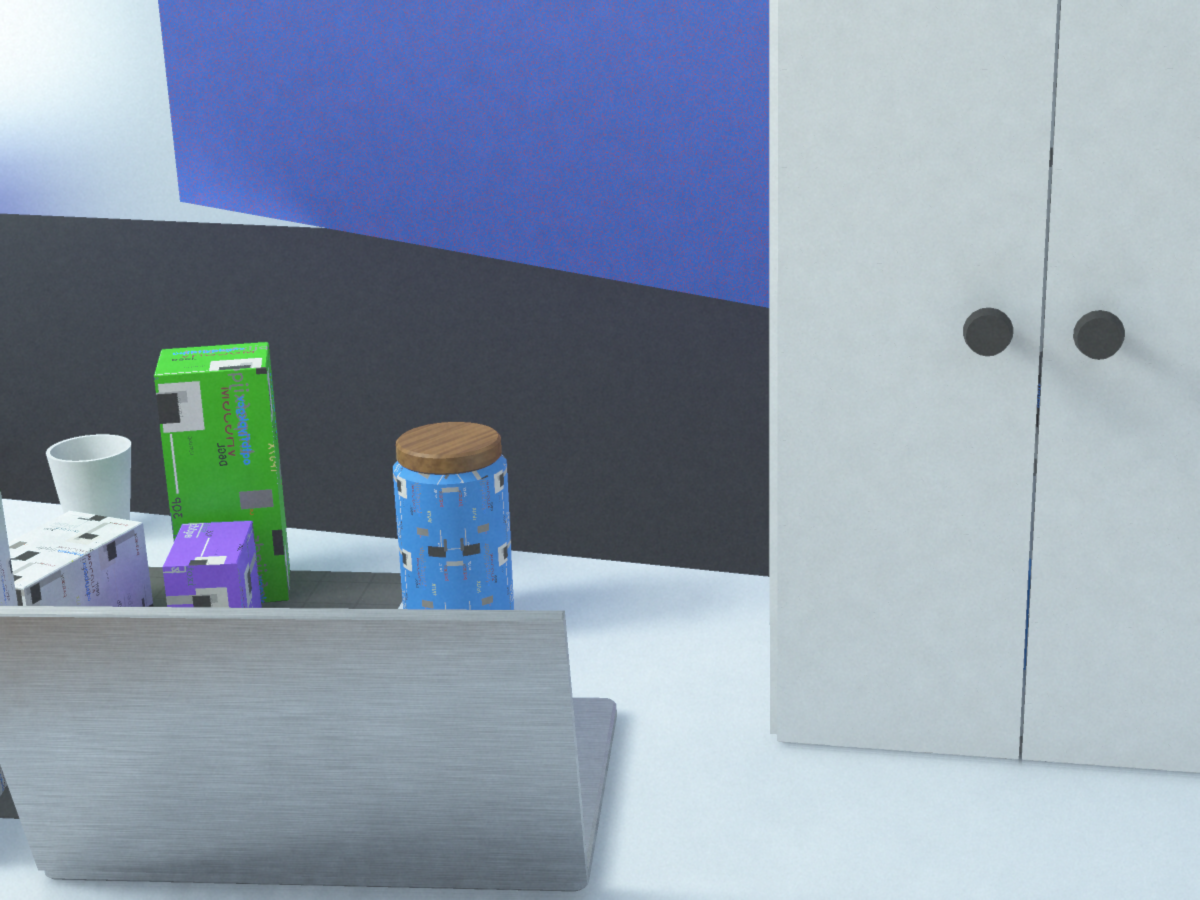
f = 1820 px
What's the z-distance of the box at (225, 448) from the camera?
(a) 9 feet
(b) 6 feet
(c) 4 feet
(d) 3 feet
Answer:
c
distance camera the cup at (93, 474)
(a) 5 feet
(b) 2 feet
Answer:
a
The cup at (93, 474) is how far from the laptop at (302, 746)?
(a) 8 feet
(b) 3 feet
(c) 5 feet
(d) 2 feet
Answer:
d
